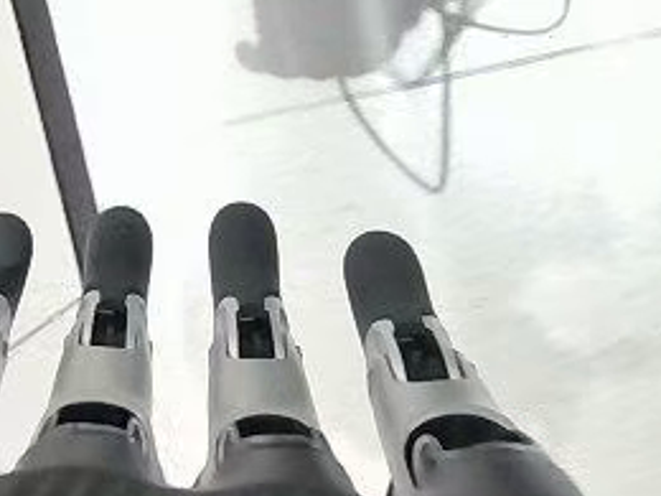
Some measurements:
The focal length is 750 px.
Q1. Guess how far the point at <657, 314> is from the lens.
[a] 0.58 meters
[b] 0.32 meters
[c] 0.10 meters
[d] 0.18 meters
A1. a

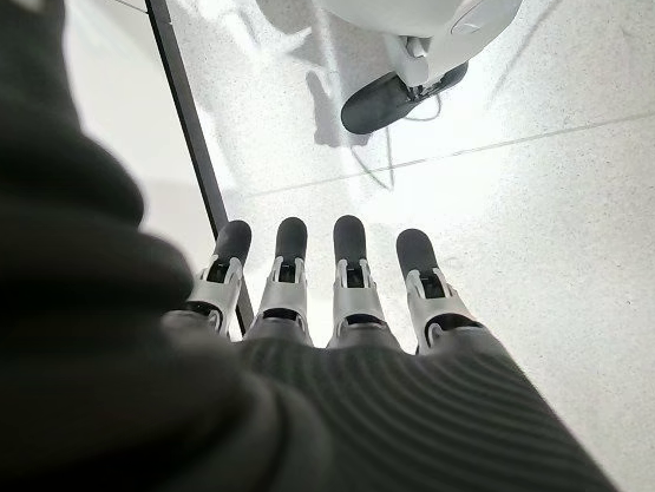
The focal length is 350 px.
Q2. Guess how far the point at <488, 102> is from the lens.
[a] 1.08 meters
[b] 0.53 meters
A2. b

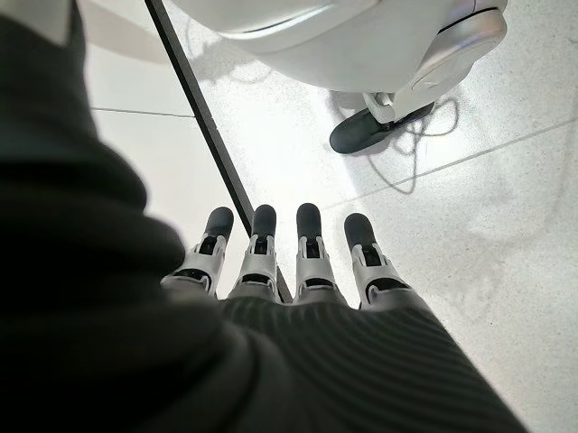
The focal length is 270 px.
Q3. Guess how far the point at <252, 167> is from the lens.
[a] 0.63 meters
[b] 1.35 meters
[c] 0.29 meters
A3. a

